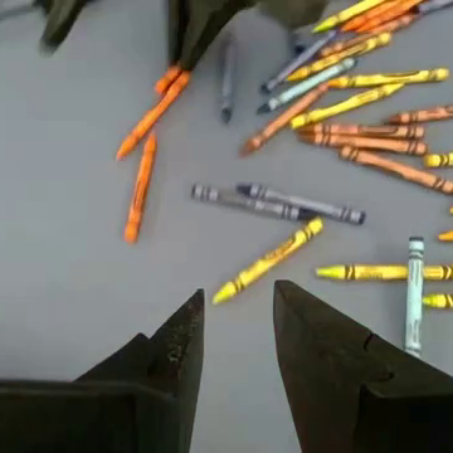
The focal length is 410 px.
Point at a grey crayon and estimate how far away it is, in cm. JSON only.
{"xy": [208, 194], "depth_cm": 30.5}
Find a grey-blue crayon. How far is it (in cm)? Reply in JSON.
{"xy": [320, 43], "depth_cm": 34.0}
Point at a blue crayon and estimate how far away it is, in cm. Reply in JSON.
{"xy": [415, 240], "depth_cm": 25.7}
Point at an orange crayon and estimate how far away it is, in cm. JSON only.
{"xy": [354, 155], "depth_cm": 29.8}
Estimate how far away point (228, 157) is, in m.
0.318
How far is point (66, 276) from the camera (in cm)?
30.2
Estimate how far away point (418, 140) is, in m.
0.300
